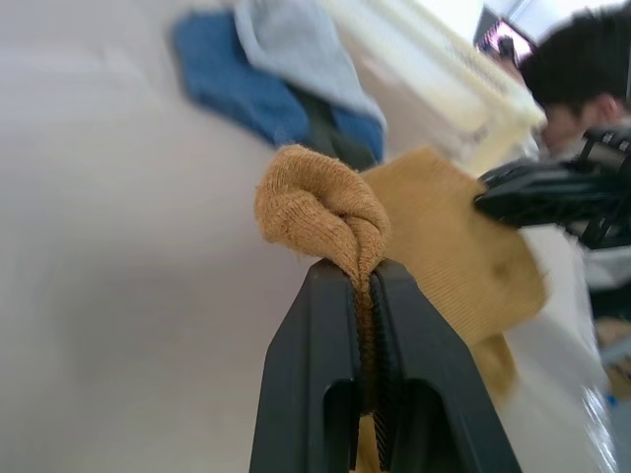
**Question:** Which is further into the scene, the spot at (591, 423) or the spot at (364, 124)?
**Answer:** The spot at (364, 124)

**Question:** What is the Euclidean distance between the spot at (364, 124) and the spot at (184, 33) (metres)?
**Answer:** 0.160 m

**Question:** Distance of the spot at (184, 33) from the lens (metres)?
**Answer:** 0.303 m

